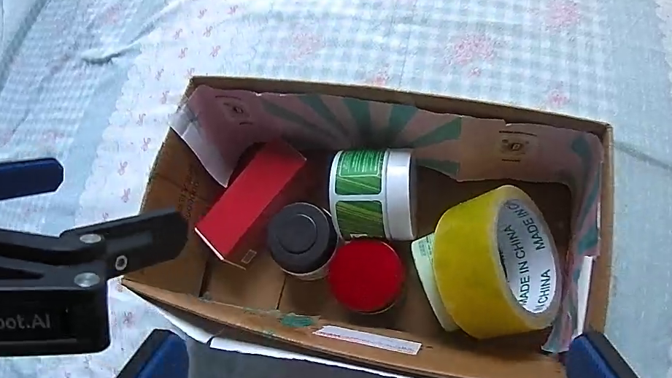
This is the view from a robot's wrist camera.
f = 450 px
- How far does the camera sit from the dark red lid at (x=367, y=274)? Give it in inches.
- The camera is 12.2 in from the dark red lid at (x=367, y=274).
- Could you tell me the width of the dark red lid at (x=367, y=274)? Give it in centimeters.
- 5.4 cm wide.
